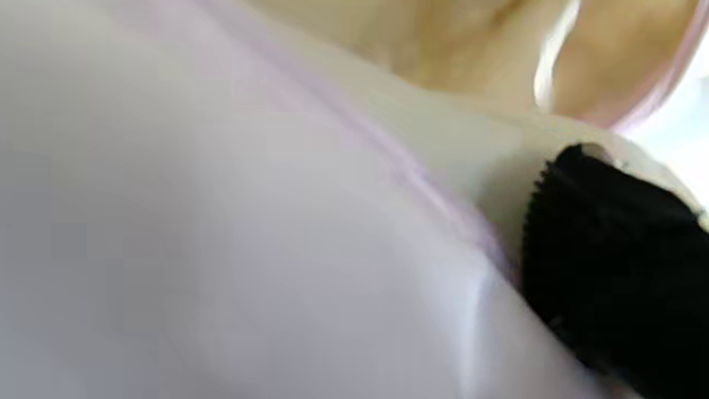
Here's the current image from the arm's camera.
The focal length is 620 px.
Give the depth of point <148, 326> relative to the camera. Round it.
approximately 7 cm
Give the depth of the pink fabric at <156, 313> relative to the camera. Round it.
approximately 7 cm
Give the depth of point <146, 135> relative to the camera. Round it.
approximately 7 cm
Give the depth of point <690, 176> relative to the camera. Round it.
approximately 54 cm
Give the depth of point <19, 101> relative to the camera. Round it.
approximately 6 cm
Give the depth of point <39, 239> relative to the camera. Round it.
approximately 6 cm
